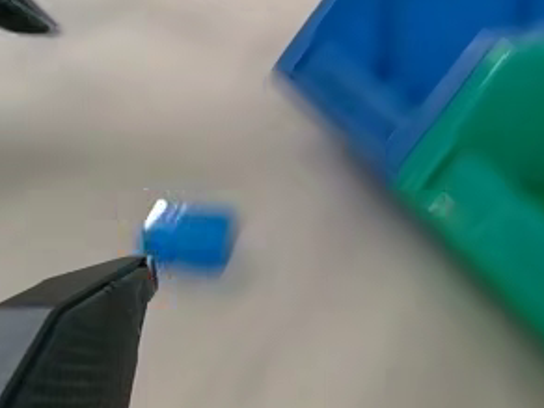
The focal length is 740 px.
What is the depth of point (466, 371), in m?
0.23
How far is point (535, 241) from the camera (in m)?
0.23
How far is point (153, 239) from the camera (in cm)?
26.4
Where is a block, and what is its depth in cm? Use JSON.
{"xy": [190, 235], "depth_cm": 26.4}
